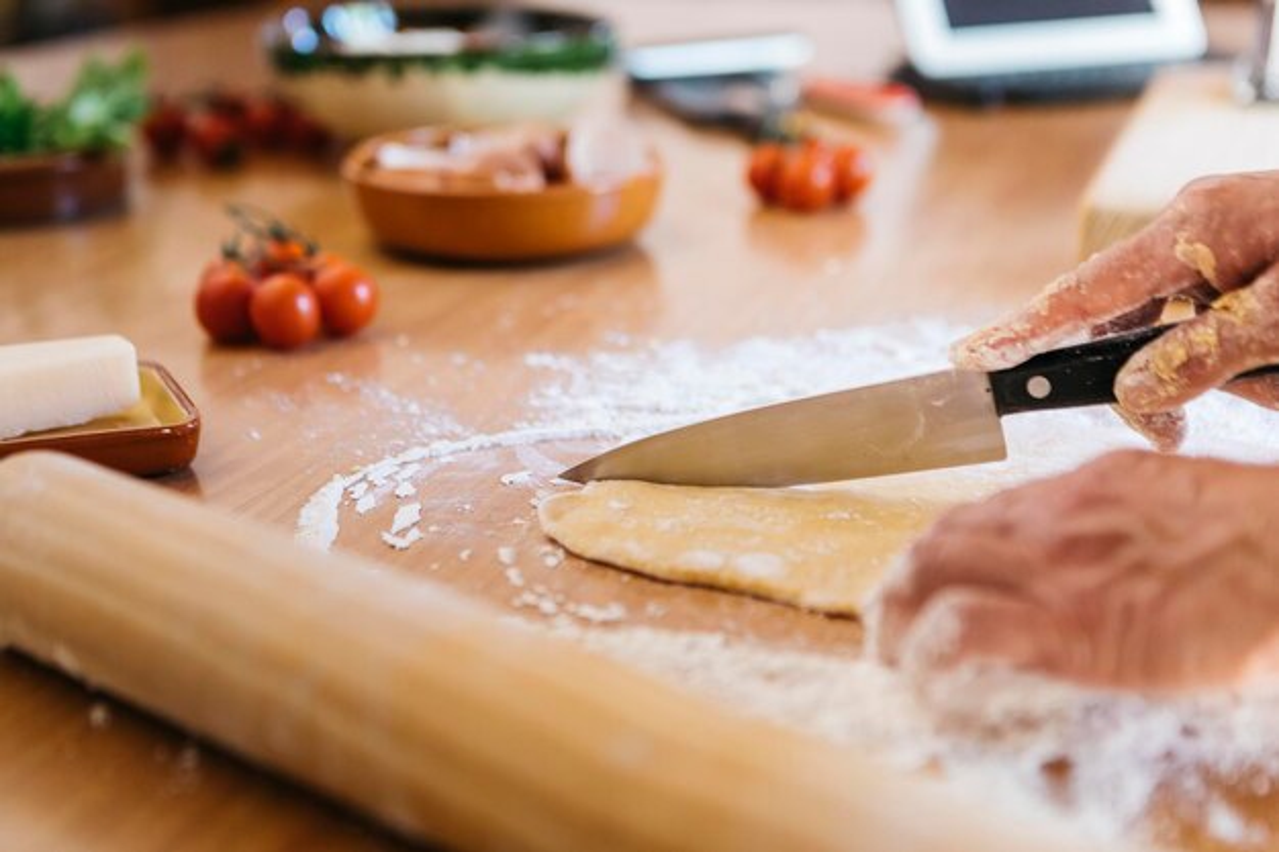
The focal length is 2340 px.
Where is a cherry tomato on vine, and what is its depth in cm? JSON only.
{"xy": [225, 301], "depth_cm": 106.0}
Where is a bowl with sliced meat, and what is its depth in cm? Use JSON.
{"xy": [507, 188], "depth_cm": 114.4}
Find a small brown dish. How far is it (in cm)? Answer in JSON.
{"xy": [497, 215], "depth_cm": 115.2}
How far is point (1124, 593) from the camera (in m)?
0.765
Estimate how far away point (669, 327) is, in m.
1.100
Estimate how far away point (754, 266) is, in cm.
119.2
